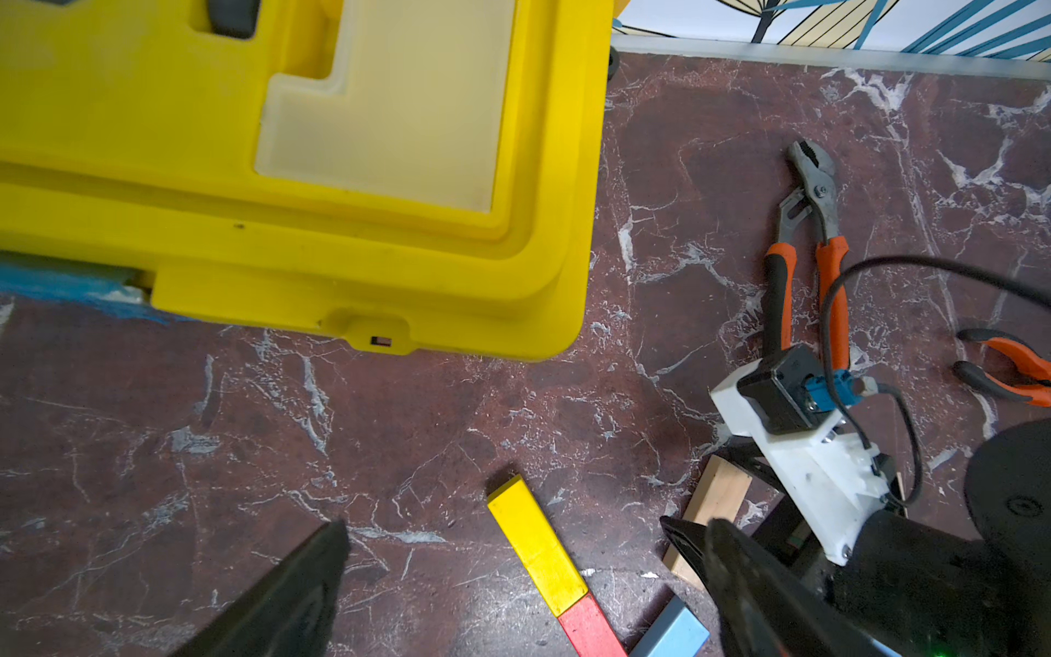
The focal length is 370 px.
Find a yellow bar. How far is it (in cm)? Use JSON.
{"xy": [516, 512], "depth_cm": 26.4}
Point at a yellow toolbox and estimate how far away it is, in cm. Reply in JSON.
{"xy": [337, 174], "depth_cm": 10.7}
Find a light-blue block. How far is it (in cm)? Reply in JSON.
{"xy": [676, 635], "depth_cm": 27.1}
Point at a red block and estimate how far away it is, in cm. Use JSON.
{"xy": [585, 623], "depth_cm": 26.4}
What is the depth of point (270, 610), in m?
0.068
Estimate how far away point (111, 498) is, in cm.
24.7
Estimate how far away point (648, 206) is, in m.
0.312
